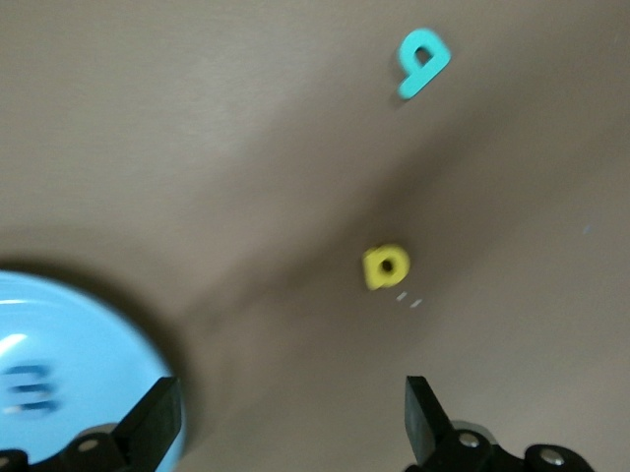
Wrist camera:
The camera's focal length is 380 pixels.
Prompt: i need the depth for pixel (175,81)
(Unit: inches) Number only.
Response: 8.0

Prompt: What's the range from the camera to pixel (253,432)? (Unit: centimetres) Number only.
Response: 27.3

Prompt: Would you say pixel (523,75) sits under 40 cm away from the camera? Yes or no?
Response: Yes

